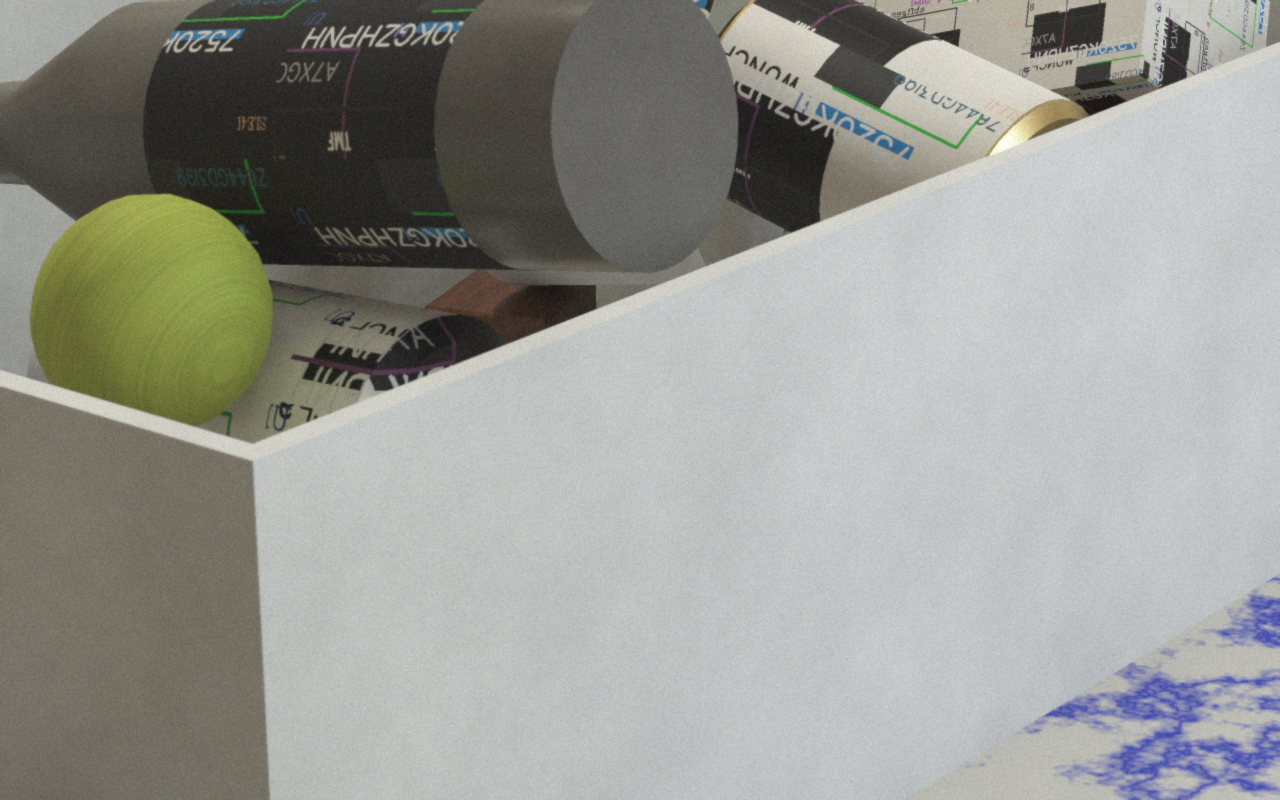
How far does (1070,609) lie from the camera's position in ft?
3.457

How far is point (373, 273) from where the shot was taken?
138.5 centimetres

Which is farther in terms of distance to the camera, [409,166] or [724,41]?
[724,41]

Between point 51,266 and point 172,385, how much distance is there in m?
0.045

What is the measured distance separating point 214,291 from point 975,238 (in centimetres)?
20.0

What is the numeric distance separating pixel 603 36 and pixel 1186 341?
22.9cm

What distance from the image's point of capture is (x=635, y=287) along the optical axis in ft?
4.676

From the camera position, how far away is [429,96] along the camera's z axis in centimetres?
95.3

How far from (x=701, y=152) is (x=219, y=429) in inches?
6.01

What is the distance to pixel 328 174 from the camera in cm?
97.9

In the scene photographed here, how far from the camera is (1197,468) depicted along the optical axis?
1.096m

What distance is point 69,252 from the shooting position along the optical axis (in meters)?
0.961

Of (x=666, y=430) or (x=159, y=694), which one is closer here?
(x=159, y=694)

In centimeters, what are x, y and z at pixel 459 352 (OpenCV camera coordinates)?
(-4.9, -1.3, 99.3)

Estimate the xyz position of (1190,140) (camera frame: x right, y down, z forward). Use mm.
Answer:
(157, -74, 1053)

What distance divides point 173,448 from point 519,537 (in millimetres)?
96

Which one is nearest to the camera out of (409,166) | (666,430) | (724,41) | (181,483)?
(181,483)

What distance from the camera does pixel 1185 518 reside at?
109.6 centimetres

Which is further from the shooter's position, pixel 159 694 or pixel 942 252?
pixel 942 252

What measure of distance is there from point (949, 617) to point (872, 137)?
0.555 feet

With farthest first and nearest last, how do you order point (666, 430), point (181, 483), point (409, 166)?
point (409, 166)
point (666, 430)
point (181, 483)

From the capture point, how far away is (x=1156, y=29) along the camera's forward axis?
1149 mm

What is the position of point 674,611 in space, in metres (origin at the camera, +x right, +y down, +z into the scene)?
(0.008, 0.052, 0.902)
